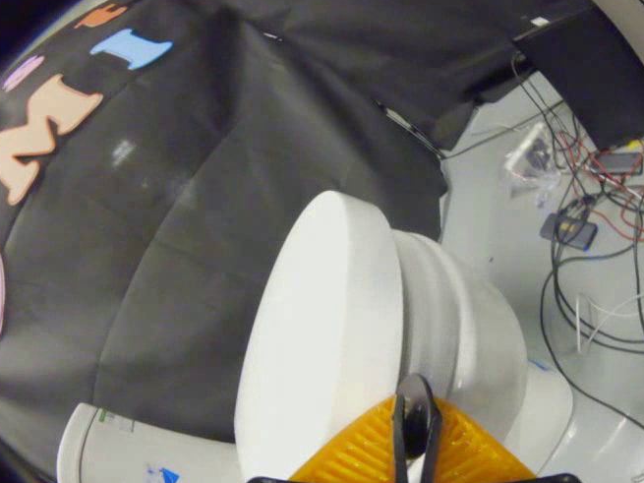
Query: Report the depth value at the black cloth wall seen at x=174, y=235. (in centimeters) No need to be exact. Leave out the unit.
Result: 65
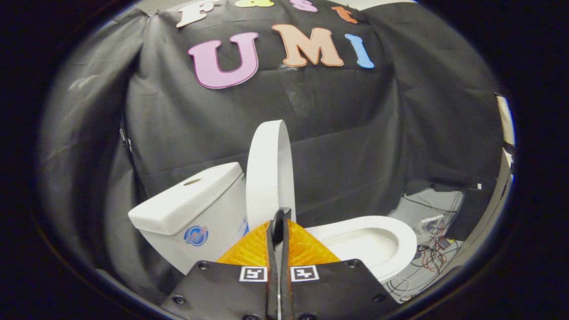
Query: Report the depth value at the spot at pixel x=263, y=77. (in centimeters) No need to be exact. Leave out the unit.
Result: 57
